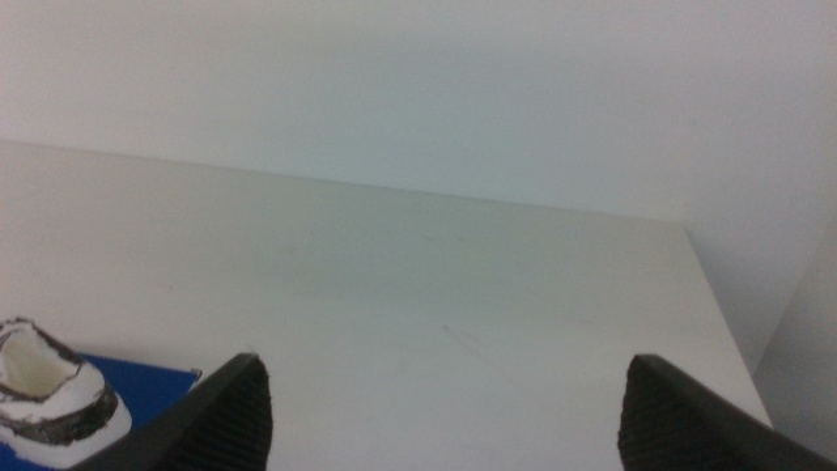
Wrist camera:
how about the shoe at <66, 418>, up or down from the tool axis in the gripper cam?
down
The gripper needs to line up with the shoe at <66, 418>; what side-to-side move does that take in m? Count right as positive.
-0.202
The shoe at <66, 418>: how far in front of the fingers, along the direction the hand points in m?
0.172
